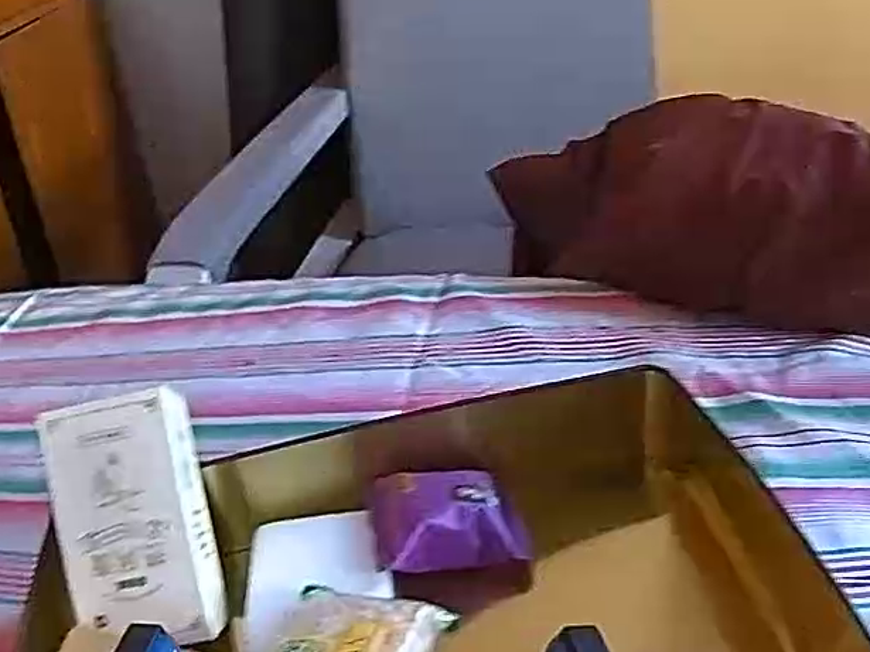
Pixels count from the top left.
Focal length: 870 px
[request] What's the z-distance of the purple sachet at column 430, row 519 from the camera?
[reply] 33.9 centimeters
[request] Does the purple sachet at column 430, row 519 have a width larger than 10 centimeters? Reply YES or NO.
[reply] NO
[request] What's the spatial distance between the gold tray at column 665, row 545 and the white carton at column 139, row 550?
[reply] 20.9 centimeters
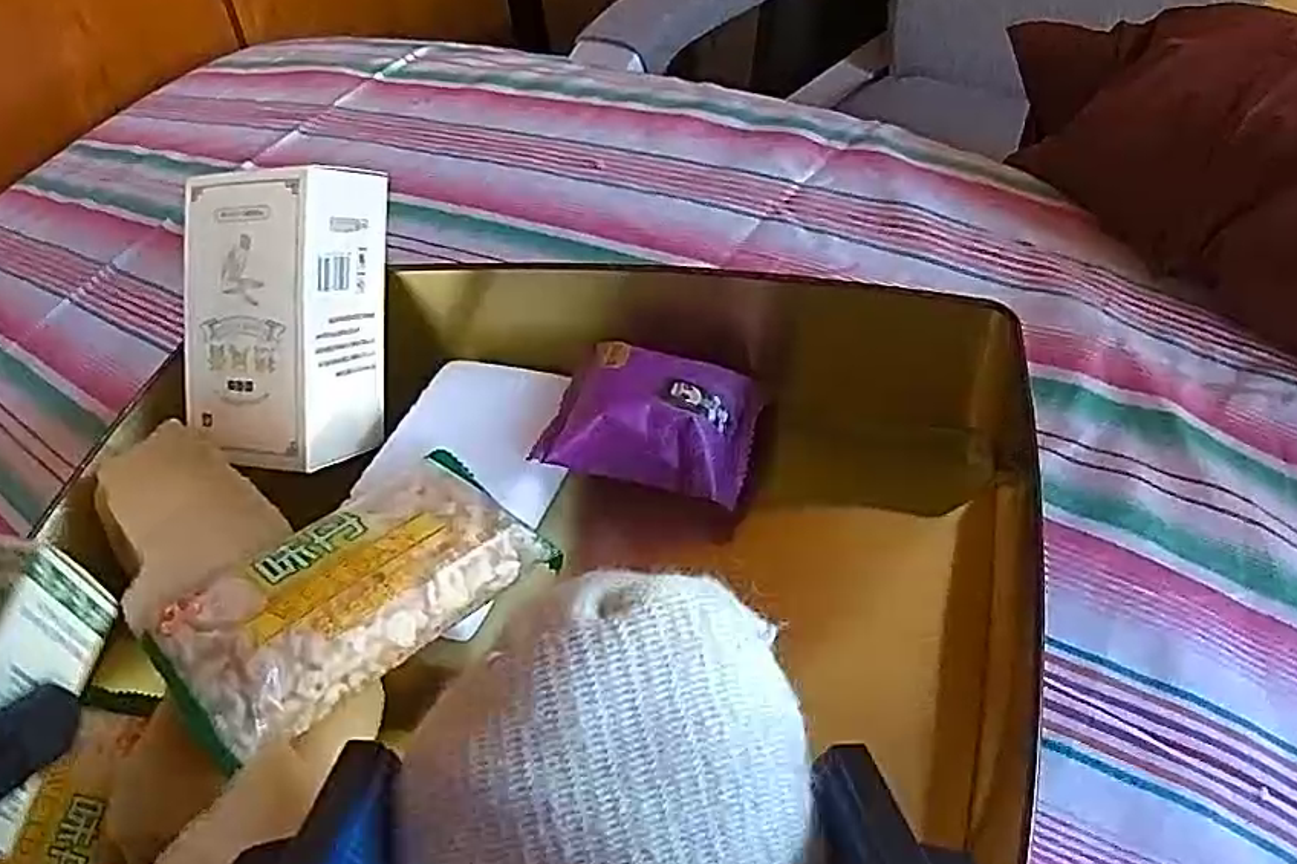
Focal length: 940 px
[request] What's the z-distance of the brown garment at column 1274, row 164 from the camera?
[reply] 26.8 centimeters
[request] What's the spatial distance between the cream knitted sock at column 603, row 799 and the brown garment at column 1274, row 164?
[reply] 34.6 centimeters
